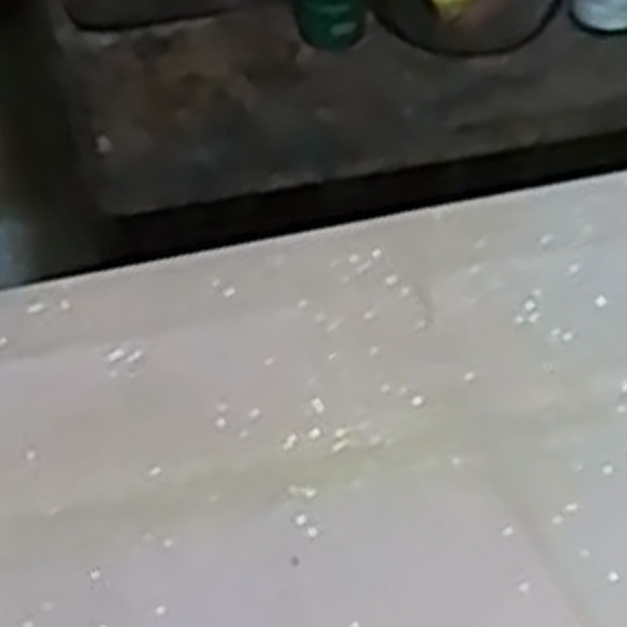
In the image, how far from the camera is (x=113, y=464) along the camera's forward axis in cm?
70.5

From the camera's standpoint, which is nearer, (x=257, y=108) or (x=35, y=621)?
(x=35, y=621)

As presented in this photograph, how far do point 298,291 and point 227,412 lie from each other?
84 millimetres

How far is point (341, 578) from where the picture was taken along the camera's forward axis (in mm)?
664

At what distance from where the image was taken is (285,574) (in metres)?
0.667

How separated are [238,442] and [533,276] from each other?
178mm

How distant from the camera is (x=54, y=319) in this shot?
30.33 inches

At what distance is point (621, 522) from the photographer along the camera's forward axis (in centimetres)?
67.8

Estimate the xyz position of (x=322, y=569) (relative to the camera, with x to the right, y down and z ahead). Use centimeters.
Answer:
(0.3, 10.8, 66.9)

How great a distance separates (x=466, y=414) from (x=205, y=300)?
0.145 metres

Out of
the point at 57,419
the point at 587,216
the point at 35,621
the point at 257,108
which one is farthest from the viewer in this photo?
the point at 257,108

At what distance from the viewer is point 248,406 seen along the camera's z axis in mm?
731

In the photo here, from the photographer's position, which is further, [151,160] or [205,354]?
[151,160]

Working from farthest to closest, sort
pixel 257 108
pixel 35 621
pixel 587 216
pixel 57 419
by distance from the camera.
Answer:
pixel 257 108, pixel 587 216, pixel 57 419, pixel 35 621

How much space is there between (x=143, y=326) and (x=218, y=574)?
151 millimetres

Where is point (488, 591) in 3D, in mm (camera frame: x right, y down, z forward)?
(71, 113, 655)

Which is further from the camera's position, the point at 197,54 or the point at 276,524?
the point at 197,54

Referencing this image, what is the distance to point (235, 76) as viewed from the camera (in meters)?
0.951

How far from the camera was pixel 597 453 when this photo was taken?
27.97 inches

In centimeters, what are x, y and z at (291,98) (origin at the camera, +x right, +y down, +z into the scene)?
(-1.3, -12.9, 93.6)

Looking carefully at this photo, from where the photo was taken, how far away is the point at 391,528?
685 mm

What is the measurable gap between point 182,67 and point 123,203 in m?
0.124

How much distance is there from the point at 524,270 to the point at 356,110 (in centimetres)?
18.1
